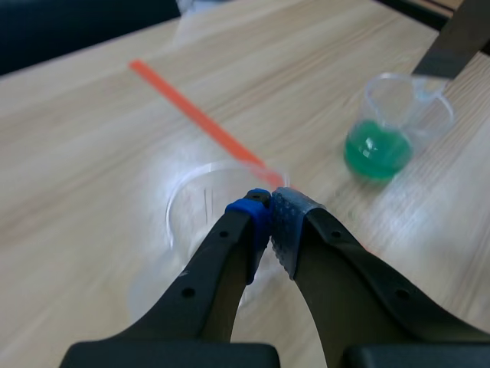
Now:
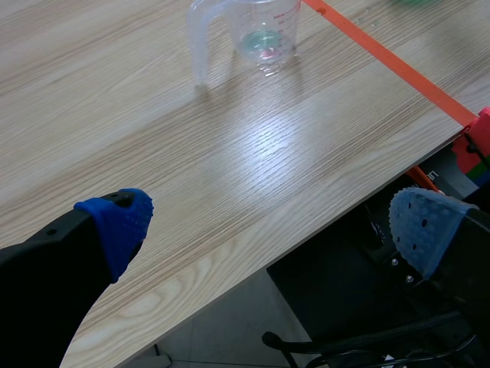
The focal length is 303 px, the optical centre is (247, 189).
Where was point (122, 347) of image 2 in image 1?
out of view
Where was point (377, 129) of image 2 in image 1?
out of view
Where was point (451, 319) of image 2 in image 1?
out of view
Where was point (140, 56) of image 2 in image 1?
[38, 288]
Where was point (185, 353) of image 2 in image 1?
out of view
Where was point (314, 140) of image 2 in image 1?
out of view
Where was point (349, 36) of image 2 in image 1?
hidden
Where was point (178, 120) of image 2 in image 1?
out of view
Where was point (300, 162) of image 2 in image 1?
out of view
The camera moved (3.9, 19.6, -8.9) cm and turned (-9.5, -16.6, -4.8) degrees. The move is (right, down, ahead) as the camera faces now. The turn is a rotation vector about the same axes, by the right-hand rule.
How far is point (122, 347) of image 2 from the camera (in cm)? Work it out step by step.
Match in image 1: out of view, so can't triangulate
Depth ≈ 24.0 cm
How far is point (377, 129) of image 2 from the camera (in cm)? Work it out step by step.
Match in image 1: out of view, so can't triangulate
Depth ≈ 30.5 cm
